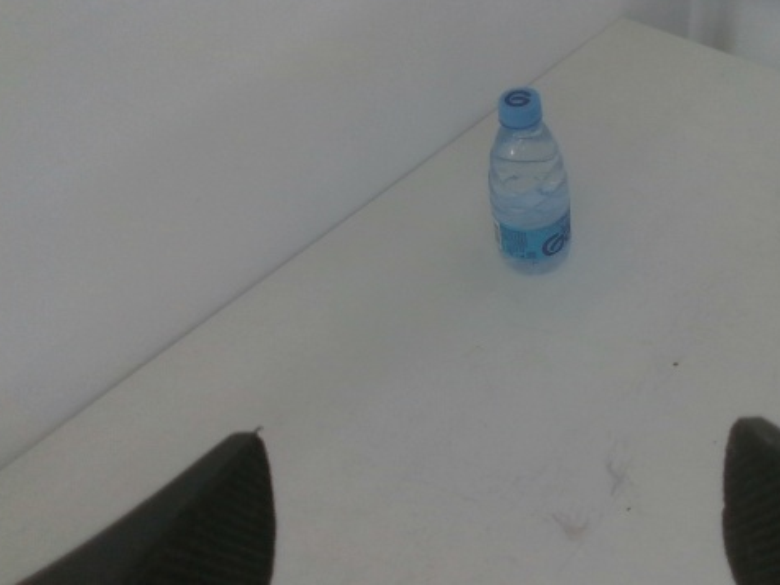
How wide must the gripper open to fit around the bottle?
roughly 61 mm

